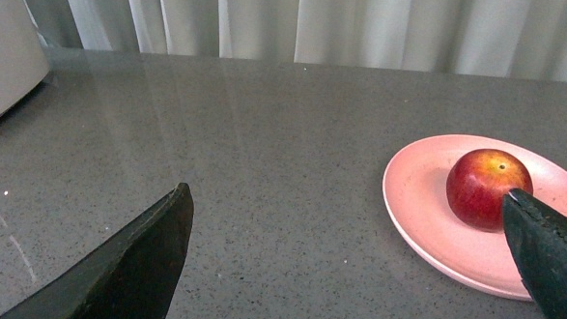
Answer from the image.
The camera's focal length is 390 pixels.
- Vertical direction from the gripper axis to the plate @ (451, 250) in wrist view: down
- TCP to the plate along tool axis: 18 cm
- side shift to align with the apple: right by 16 cm
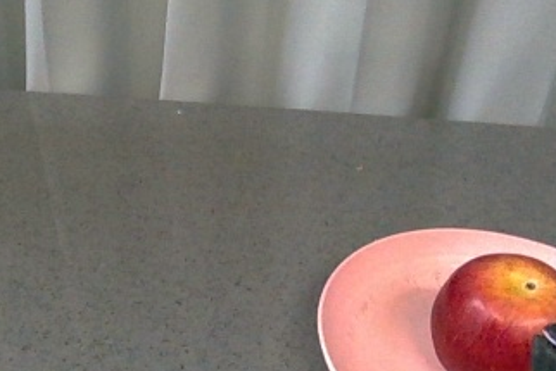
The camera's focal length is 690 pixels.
- TCP to the apple along tool axis: 21 cm
- side shift to align with the apple: right by 16 cm
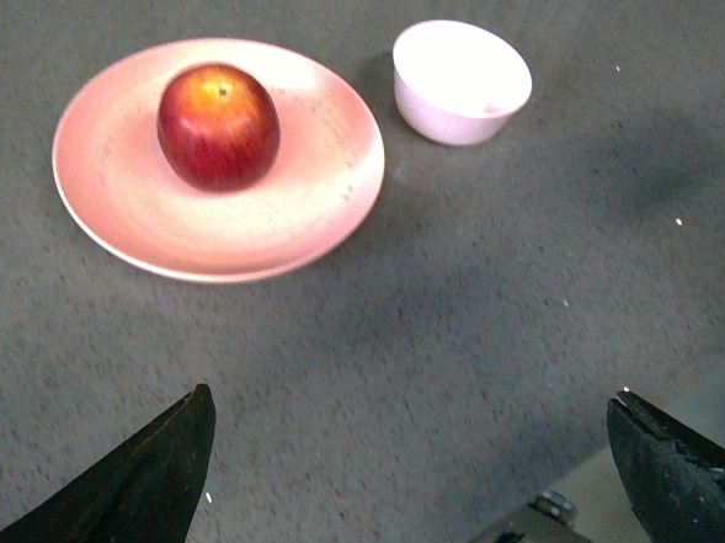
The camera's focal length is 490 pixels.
- TCP to the apple along tool axis: 23 cm
- side shift to align with the plate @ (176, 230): left by 13 cm
